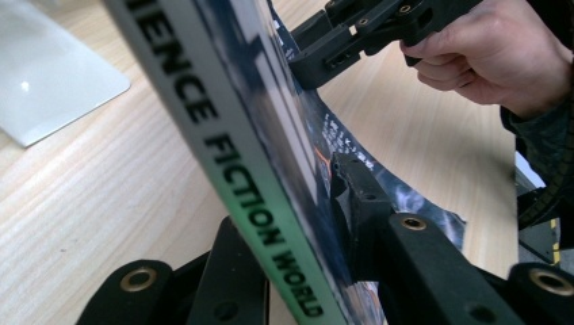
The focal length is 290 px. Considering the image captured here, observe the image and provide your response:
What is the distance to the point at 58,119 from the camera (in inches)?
7.69

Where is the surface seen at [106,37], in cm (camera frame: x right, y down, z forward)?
(-15.2, -10.5, 24.5)

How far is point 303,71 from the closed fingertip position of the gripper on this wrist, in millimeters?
86

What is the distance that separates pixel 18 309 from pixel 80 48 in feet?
0.616

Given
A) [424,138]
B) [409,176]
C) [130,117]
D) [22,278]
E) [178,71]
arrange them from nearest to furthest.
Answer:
[178,71]
[22,278]
[130,117]
[409,176]
[424,138]

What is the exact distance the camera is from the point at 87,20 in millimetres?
248

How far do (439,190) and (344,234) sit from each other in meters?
0.230

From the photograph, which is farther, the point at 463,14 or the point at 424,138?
the point at 424,138

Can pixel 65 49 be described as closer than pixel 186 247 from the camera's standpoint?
No

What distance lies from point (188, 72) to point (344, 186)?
0.067 m

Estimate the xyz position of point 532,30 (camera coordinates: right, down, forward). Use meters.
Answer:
(0.155, -0.083, 0.184)

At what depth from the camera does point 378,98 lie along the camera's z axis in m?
0.319

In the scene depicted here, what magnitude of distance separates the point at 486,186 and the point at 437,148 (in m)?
0.061

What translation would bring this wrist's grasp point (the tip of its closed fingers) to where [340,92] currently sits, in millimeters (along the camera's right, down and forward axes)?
(46, -80, 190)

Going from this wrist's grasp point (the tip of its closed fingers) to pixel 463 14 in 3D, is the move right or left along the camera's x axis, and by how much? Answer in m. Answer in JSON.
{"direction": "right", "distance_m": 0.090}

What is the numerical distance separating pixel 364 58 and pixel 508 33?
187 millimetres

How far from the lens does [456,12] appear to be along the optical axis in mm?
158

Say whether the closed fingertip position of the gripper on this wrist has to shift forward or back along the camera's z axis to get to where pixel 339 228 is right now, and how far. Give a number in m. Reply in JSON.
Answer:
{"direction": "back", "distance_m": 0.028}

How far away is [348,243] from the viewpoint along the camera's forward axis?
8.1 cm

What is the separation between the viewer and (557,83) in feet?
0.651

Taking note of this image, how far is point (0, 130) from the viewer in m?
0.181

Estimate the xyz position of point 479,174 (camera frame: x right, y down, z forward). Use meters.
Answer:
(0.202, 0.012, 0.306)

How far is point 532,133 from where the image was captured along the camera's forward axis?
0.221 meters

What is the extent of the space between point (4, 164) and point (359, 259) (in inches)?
8.24

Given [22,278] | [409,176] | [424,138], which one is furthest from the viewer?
[424,138]

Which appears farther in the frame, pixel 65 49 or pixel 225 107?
pixel 65 49

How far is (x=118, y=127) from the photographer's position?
0.675 ft
